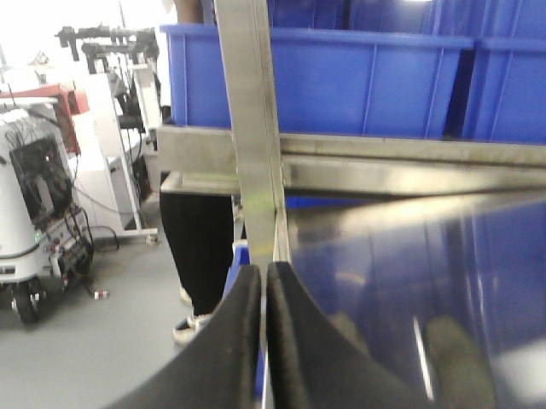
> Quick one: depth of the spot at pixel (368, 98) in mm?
Roughly 661 millimeters.
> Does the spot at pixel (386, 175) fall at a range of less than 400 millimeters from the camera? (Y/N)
N.
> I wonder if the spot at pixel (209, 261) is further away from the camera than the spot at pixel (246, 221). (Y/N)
Y.
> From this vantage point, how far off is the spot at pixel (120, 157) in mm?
Roughly 2172 millimeters.
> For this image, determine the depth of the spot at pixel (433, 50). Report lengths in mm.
Roughly 627 millimeters.
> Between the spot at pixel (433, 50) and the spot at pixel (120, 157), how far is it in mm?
Roughly 1823 millimeters.
